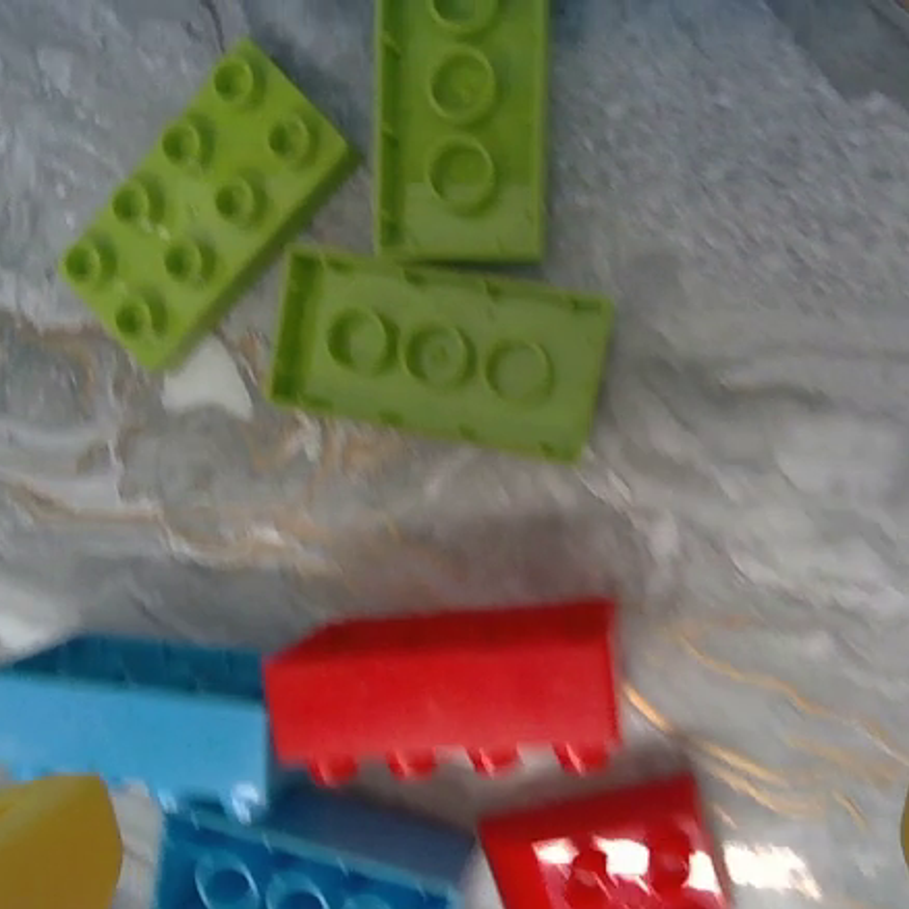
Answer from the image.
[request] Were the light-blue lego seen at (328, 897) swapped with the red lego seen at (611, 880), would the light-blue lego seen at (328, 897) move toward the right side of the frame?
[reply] yes
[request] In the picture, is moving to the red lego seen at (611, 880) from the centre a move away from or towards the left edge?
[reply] away from
